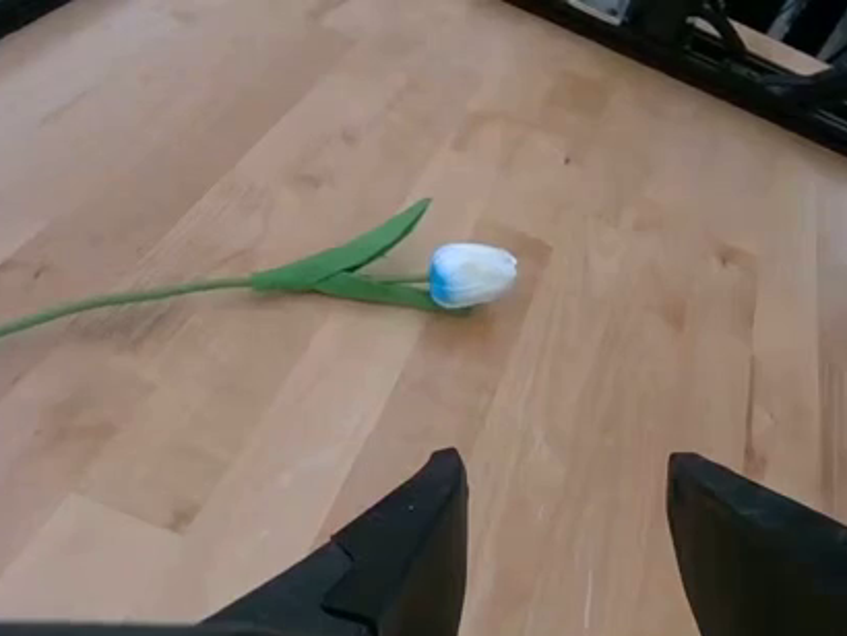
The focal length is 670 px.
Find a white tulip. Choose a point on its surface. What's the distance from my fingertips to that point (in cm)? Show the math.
Where the fingertips would meet: pixel (567, 497), depth: about 11.0 cm
White tulip: pixel (474, 269), depth: about 34.6 cm
Forward = object depth - fingertip depth = 34.6 - 11.0 = 23.6 cm
Right of the fingertips: about -2.6 cm
Down from the fingertips: about -7.6 cm
Distance = sqrt(forward^2 + right^2 + down^2) = sqrt(23.6^2 + (-2.6)^2 + (-7.6)^2) = 24.9 cm
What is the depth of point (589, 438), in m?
0.348
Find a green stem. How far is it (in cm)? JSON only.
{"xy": [124, 298], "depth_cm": 31.4}
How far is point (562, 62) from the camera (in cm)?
56.7
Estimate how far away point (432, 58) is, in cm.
51.3
